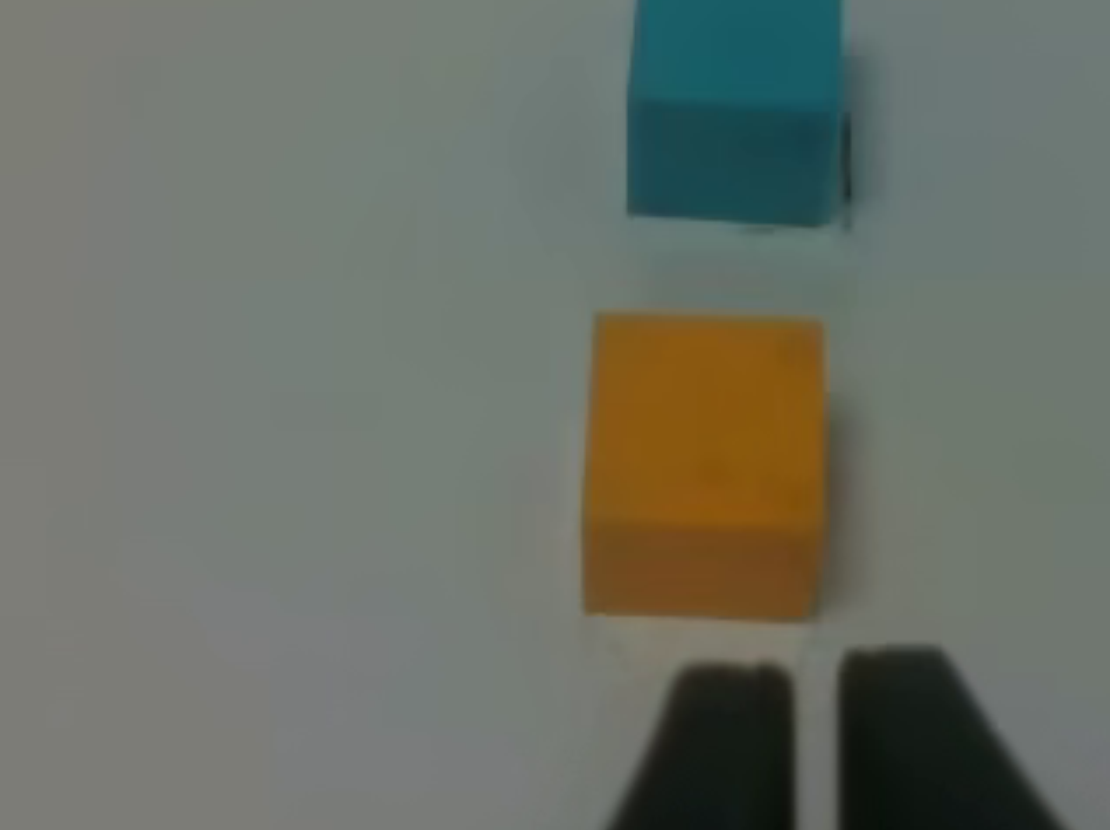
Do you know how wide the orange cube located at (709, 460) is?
0.040 metres
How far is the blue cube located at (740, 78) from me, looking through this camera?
0.404 metres
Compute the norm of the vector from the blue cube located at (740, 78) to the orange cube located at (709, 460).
0.083 metres
